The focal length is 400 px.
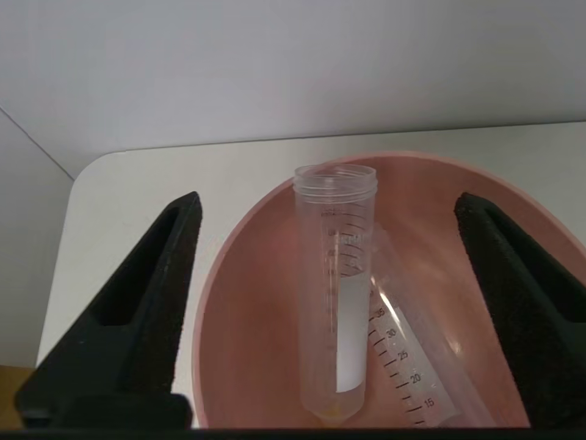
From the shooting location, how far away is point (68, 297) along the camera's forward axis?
0.706 feet

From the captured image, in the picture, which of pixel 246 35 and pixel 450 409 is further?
pixel 246 35

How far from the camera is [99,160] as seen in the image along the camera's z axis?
251 mm

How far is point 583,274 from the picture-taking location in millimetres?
142

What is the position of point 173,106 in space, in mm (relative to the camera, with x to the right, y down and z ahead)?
(-67, -63, 219)

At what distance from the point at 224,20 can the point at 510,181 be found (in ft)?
0.62

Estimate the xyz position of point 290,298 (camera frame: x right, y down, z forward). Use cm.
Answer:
(-0.1, 3.7, 18.8)

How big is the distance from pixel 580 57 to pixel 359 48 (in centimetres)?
12.5

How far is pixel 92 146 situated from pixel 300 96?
0.13 m

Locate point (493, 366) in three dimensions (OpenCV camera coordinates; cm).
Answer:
(8.9, 6.5, 17.4)

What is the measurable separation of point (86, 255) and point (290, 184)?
139 millimetres

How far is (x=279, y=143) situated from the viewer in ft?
0.83

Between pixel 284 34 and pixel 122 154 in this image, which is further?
pixel 122 154

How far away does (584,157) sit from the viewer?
247mm

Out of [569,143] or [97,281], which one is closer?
[97,281]

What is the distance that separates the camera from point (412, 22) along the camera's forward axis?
18.2cm

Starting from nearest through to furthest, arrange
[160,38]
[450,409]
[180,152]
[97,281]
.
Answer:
[450,409], [160,38], [97,281], [180,152]

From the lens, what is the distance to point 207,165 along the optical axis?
0.25 metres

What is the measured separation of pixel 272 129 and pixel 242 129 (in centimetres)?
1.9

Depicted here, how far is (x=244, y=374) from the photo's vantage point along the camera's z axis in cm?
15.8

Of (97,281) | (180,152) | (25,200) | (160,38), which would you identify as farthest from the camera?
(25,200)

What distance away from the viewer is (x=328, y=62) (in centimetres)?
20.0
